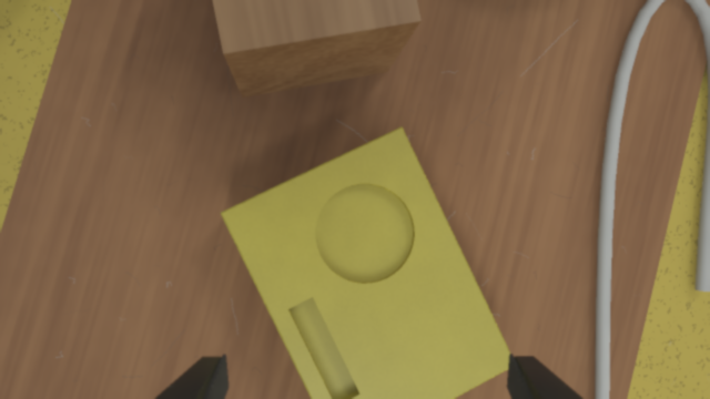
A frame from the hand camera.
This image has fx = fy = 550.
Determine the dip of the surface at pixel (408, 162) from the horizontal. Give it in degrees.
0
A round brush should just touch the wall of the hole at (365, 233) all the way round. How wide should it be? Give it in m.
0.03
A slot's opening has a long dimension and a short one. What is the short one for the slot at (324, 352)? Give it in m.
0.01
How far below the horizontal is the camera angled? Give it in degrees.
83
